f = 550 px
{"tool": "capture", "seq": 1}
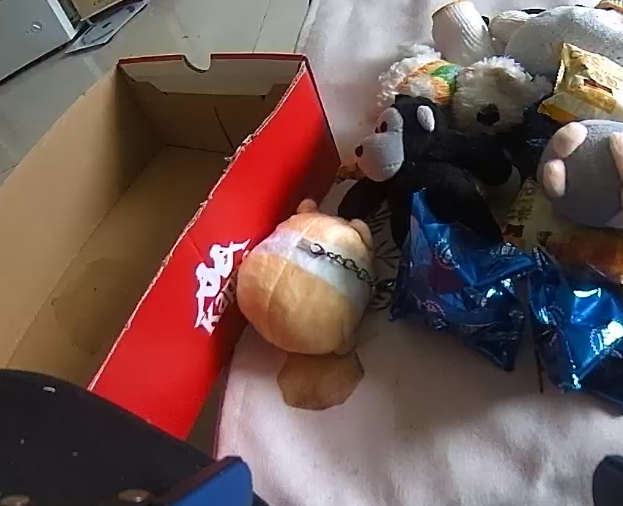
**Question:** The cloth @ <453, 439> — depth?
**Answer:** about 29.8 centimeters

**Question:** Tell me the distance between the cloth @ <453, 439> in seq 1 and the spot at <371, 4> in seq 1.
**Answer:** about 48.4 centimeters

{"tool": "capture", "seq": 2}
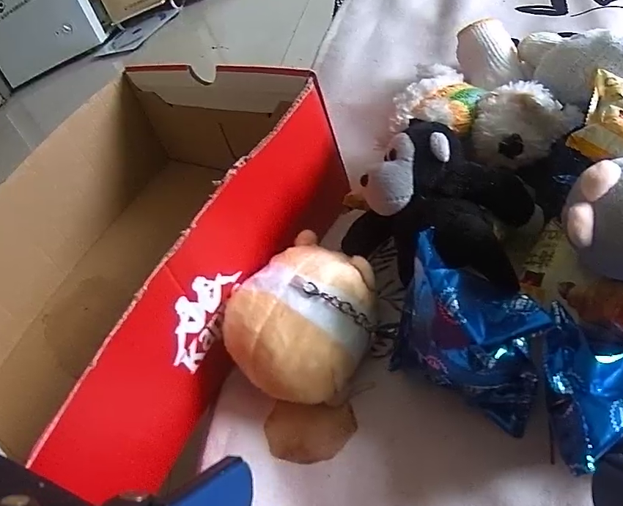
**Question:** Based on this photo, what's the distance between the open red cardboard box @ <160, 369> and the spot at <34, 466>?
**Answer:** about 9.5 centimeters

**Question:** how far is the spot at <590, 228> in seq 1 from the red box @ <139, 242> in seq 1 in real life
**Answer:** about 37.5 centimeters

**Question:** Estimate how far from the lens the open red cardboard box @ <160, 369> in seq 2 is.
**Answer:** about 29.5 centimeters

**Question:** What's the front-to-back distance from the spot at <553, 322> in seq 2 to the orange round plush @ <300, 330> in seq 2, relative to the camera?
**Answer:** about 6.4 centimeters

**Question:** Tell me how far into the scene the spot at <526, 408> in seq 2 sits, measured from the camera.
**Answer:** about 26.2 centimeters

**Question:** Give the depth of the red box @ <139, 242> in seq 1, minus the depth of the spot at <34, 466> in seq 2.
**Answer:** 26.6 centimeters

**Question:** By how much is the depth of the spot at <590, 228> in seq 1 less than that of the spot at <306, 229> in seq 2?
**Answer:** 9.3 centimeters

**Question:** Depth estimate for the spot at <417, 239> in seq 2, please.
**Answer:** about 27.1 centimeters

